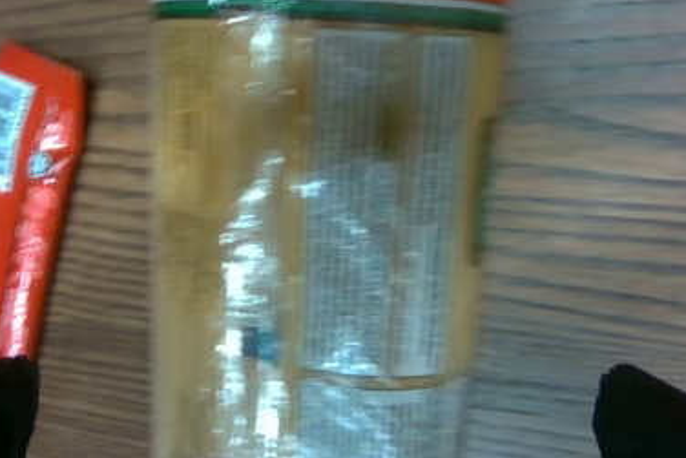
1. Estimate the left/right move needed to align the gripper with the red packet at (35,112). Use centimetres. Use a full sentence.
The side-to-side move that centers the gripper on the red packet at (35,112) is 8.1 cm to the left.
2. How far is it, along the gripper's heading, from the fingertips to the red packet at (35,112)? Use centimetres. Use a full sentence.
To be level with the red packet at (35,112), the gripper must still advance 8.8 cm.
